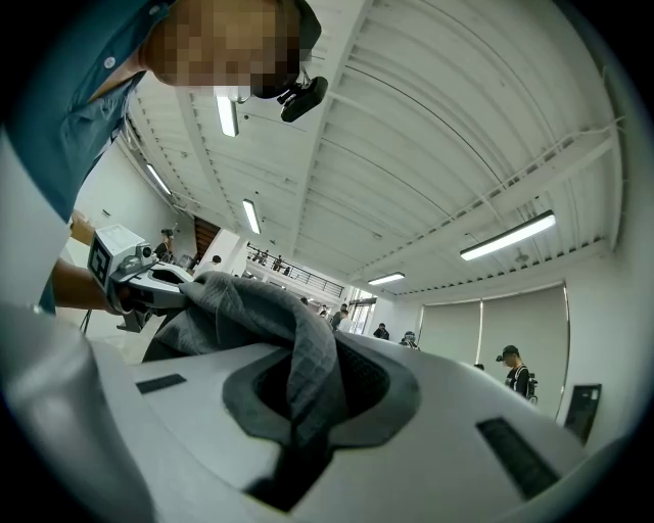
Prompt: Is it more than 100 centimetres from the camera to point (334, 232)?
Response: yes

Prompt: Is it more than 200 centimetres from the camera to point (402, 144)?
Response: no

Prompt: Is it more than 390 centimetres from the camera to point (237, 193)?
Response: no

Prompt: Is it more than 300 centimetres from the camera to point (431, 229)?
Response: no

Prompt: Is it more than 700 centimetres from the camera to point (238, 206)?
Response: no

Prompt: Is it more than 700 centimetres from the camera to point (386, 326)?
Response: no

